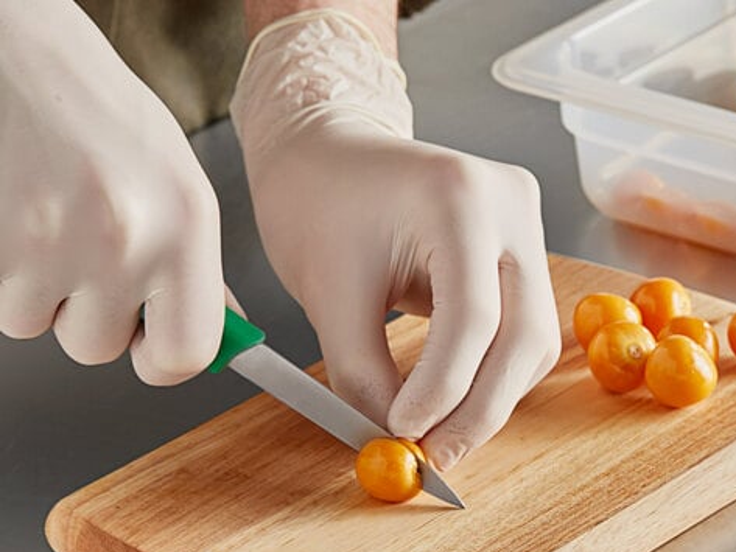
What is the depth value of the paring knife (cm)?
Roughly 78.8 centimetres.

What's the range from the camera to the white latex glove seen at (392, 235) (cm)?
Roughly 80.5 centimetres.

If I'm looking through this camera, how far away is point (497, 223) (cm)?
Roughly 80.1 centimetres.

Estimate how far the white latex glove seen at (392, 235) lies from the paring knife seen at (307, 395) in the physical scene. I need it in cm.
Roughly 5.8 centimetres.

